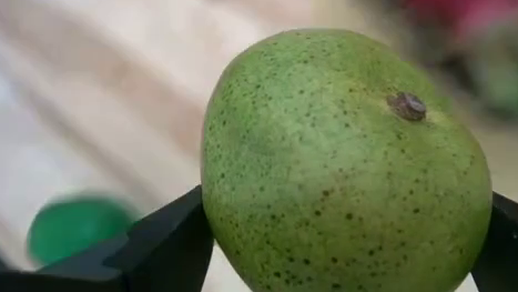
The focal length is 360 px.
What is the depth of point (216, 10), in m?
0.323
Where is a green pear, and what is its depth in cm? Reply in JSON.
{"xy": [346, 181], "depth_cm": 6.5}
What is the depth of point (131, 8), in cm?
34.3
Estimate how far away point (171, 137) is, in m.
0.316
